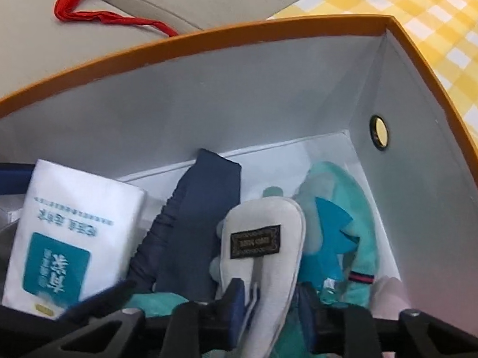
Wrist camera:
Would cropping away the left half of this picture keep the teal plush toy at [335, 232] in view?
Yes.
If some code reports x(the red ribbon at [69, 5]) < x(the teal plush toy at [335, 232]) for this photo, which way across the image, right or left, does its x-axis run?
Right.
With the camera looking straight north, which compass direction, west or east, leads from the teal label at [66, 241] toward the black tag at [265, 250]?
East.
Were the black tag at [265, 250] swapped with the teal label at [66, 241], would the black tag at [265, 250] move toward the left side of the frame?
Yes.
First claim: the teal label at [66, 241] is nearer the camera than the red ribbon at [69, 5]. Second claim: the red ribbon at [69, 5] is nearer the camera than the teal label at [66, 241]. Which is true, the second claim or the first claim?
The first claim.
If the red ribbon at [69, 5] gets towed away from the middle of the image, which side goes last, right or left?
Right.
